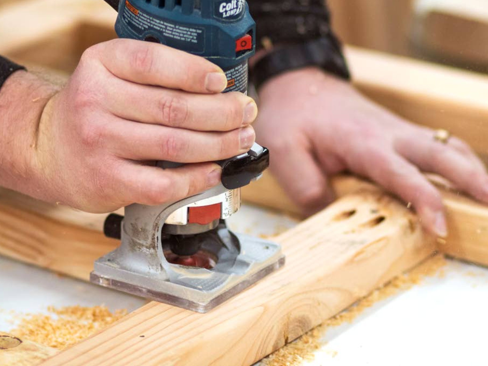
Depth reading at the metal router base seen at [194, 279], in millimeters?
759 millimeters
Say the depth of the bosch palm router seen at [192, 223]. (Unit: millimeters)
746 millimeters
Looking at this photo, what's the depth of pixel [20, 80], in millimeters?
796 millimeters
how far is the metal router base seen at [194, 279] from the bosch palm router seen at [192, 223] in real life
(Unit: millimeters)
37 millimeters
Estimate how far pixel [359, 126] lies from pixel [20, 80] in the physical scene. (Unit: millimeters)
259 millimeters
Of pixel [233, 170] and pixel [359, 126], which is a longer way from the camera?
pixel [359, 126]
What's the distance from my viewpoint to pixel [353, 190], in millimeters?
918 millimeters
Estimate the distance that separates pixel [233, 170] and pixel [353, 190]. (Unit: millimeters)
210 millimeters
